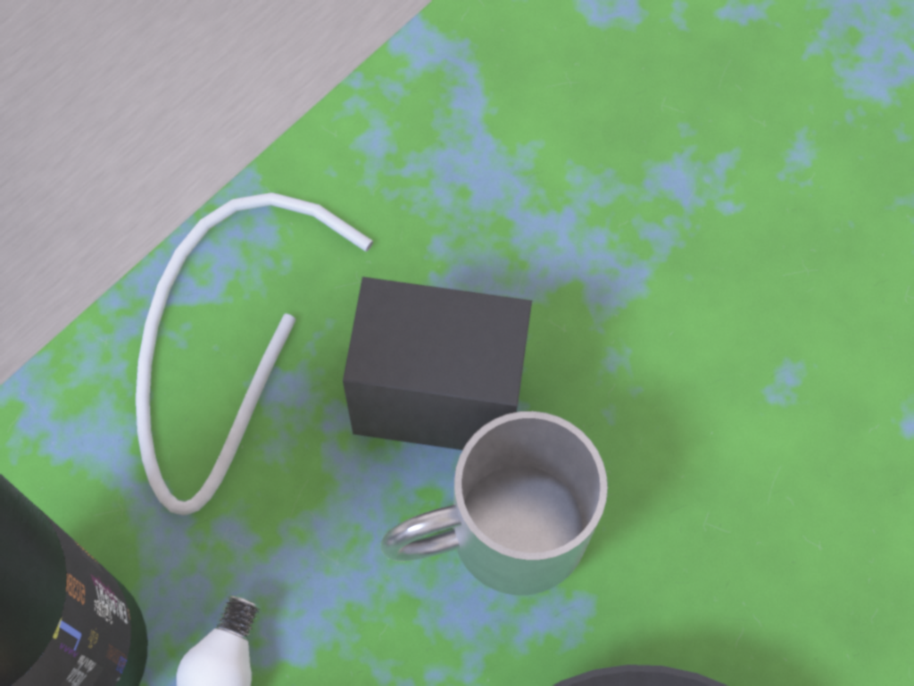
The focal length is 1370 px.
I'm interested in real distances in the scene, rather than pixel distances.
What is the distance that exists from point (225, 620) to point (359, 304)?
0.161 m

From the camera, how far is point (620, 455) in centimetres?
69.7

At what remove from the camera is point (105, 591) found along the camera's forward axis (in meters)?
0.582

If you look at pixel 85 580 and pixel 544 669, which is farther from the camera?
pixel 544 669

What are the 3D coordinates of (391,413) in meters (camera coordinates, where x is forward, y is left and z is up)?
(0.655, 0.031, -0.033)

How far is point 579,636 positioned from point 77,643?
24.5 cm

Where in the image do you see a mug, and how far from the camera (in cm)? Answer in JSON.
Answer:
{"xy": [515, 506], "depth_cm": 68.2}

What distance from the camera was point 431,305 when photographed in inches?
24.97

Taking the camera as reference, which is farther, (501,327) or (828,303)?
(828,303)

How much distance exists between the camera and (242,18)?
1767 mm

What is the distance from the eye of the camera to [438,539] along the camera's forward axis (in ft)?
2.149

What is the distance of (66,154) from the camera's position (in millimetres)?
1693

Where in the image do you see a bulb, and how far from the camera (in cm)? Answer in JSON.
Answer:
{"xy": [222, 650], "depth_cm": 62.9}

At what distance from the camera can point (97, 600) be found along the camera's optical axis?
56.2cm

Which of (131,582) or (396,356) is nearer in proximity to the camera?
(396,356)

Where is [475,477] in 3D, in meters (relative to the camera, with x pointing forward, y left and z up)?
(0.672, -0.009, -0.066)

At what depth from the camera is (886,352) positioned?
0.719 m

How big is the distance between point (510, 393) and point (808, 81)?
0.291 meters

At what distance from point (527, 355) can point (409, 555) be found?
0.132 meters
